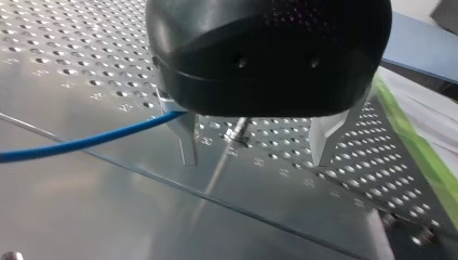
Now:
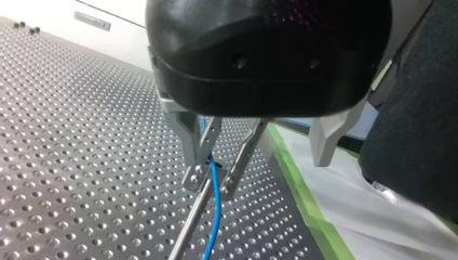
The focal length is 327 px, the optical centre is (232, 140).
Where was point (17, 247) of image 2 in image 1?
[129, 71]
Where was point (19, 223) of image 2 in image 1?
[131, 60]
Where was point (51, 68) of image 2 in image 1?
out of view
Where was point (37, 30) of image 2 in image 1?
out of view
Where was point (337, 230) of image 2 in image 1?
[431, 144]
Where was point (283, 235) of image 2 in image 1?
[369, 131]
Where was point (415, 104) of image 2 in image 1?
out of view
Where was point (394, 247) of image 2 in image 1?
out of view
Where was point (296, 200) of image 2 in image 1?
[386, 114]
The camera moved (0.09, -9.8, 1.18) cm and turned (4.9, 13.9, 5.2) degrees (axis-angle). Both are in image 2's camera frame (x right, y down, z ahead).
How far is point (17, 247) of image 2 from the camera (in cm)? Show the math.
Match in image 1: (129, 71)
Lens distortion: small
Without the rotation = (129, 71) rotated by (-4.9, -13.9, -5.2) degrees = (29, 108)
Disparity in y = 108 − 247 = -139 px
Pixels from centre = 108 − 140 = -32 px
Depth = (focal length × move down − pixels from centre × move ahead) / disparity = (327 × (-9.8) − (-32) × 1.18) / (-139) = (-3204.6 − (-37.76)) / (-139) = -3166.84 / (-139) = 22.8 cm
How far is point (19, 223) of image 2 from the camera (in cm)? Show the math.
Match in image 1: (131, 60)
Lens distortion: small
Without the rotation = (131, 60) rotated by (-4.9, -13.9, -5.2) degrees = (31, 96)
Disparity in y = 96 − 223 = -127 px
Pixels from centre = 96 − 140 = -44 px
Depth = (focal length × move down − pixels from centre × move ahead) / disparity = (327 × (-9.8) − (-44) × 1.18) / (-127) = (-3204.6 − (-51.92)) / (-127) = -3152.68 / (-127) = 24.8 cm
